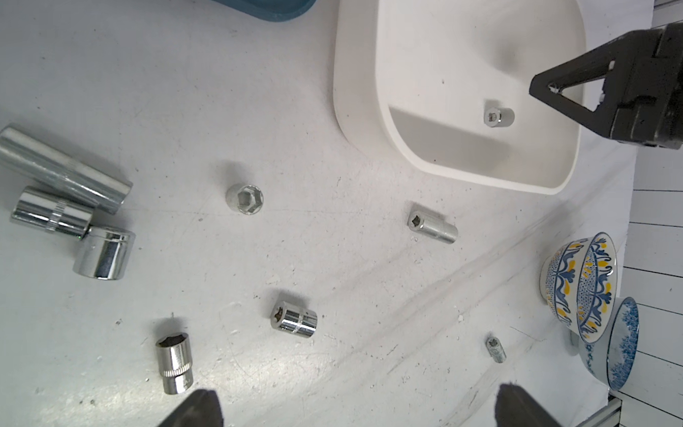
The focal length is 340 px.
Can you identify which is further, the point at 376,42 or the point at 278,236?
the point at 278,236

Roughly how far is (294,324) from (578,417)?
1.852 feet

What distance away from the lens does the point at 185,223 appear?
0.615ft

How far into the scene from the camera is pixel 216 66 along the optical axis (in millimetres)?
188

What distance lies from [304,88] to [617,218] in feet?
2.026

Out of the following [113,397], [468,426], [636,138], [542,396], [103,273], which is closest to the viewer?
[103,273]

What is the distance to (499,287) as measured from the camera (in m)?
0.385

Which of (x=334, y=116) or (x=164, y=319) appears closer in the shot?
(x=164, y=319)

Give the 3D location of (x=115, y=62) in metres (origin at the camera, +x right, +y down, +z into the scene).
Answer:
(-0.107, -0.067, 0.162)

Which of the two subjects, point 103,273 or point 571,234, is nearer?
point 103,273

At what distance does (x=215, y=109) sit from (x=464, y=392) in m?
0.350

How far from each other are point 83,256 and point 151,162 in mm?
51

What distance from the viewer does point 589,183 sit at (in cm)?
50.1

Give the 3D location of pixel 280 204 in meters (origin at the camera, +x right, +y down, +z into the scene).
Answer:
(-0.038, -0.006, 0.219)

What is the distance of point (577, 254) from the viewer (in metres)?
0.383

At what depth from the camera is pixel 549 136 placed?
325 mm

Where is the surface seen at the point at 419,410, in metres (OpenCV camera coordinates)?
(0.073, 0.172, 0.323)

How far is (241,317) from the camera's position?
0.696 feet

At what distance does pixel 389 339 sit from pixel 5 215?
25.3 cm

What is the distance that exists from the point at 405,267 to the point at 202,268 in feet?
0.545

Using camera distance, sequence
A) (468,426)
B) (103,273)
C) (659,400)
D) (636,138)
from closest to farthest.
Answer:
(103,273)
(636,138)
(468,426)
(659,400)

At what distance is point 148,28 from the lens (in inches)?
6.60

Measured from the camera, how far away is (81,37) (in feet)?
0.504
